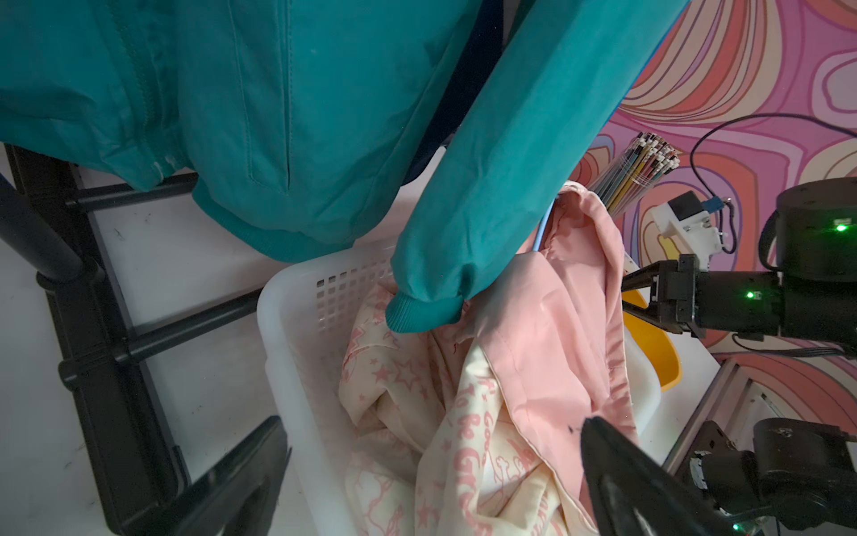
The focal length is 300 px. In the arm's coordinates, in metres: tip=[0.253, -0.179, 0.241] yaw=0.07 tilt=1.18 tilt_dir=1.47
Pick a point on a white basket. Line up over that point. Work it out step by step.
White basket: at (310, 298)
Going straight down, the gripper lands at: (352, 475)
Gap right in the image: about -0.051 m
Gap up in the image: about 0.119 m
Image right, in the arm's axes = (cos(yaw), sin(yaw)) = (cos(0.07), sin(0.07)) = (0.998, 0.070)
Image up, in the arm's axes = (-sin(yaw), cos(yaw)) = (-0.070, 0.998)
Move = gap right * image right + gap up * image up = -0.051 * (0.998, 0.070) + 0.119 * (-0.070, 0.998) = (-0.059, 0.115) m
Target = tip + move = (0.253, -0.179) + (-0.059, 0.115) = (0.194, -0.064) m
Length of the move = sqrt((-0.059)^2 + 0.115^2) = 0.129 m
Lined up already (within 0.02 m)? 0.129 >= 0.02, so no
